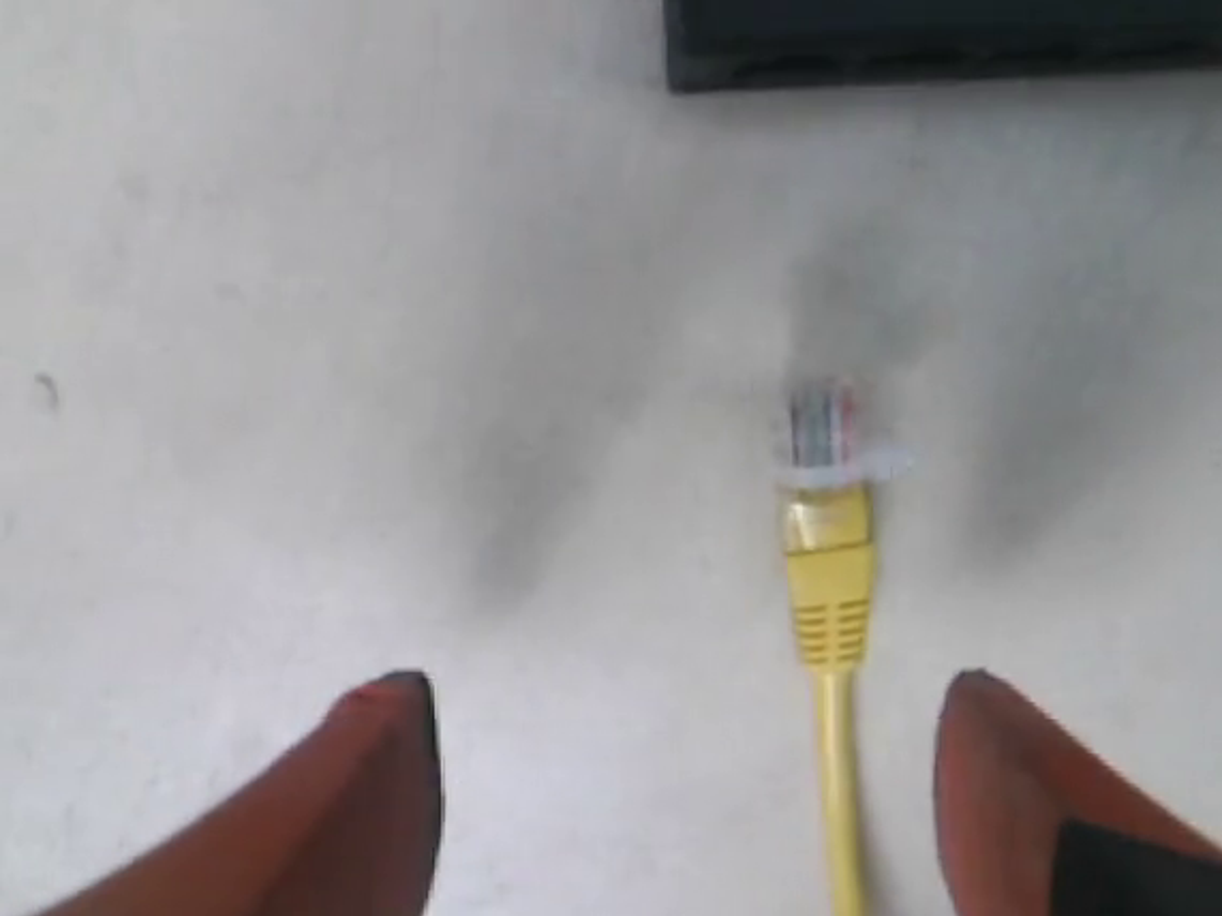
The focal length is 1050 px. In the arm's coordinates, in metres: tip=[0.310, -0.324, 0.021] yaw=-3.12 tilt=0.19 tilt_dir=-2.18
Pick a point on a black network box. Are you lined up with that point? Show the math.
Black network box: at (724, 43)
Going straight down, the gripper lands at: (672, 661)
Error right in the image ≈ 0.003 m
Error up in the image ≈ 0.075 m
Image right, in the arm's axes = (cos(yaw), sin(yaw)) = (cos(-3.12), sin(-3.12)) = (-1.000, -0.022)
Image up, in the arm's axes = (-sin(yaw), cos(yaw)) = (0.022, -1.000)
Move = error right × image right + error up × image up = 0.003 × (-1.000, -0.022) + 0.075 × (0.022, -1.000) = (-0.001, -0.075) m
Goal = tip + move = (0.310, -0.324) + (-0.001, -0.075) = (0.309, -0.399) m
Length of the move = √((-0.001)² + (-0.075)²) = 0.075 m
Lined up (within 0.02 m)? 0.075 ≥ 0.02, so no
